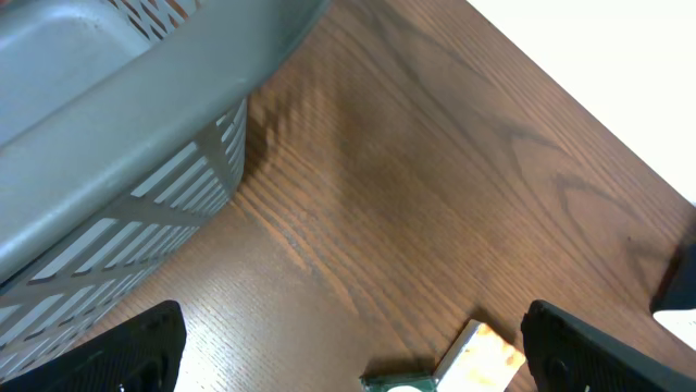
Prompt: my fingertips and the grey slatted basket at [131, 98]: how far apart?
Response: Distance is 3.0 inches.

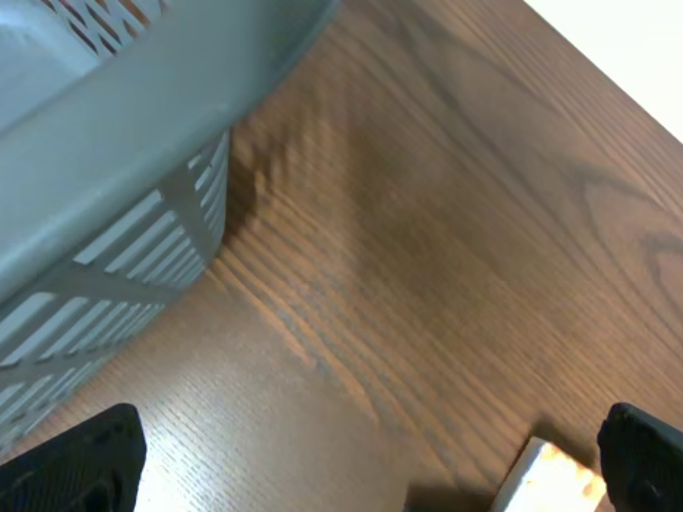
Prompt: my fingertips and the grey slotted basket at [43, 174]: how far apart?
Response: Distance is 2.9 inches.

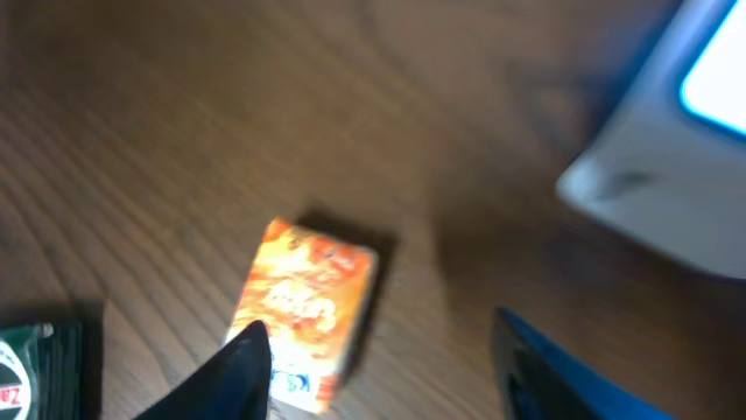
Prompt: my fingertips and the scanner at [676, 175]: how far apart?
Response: Distance is 5.1 inches.

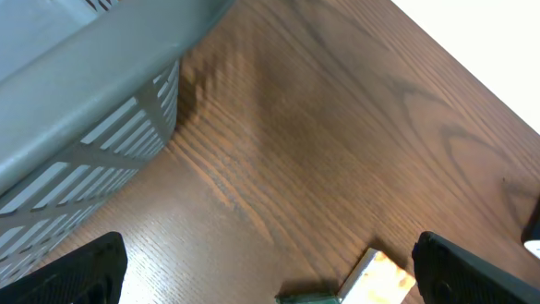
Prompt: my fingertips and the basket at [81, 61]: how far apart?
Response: Distance is 3.0 inches.

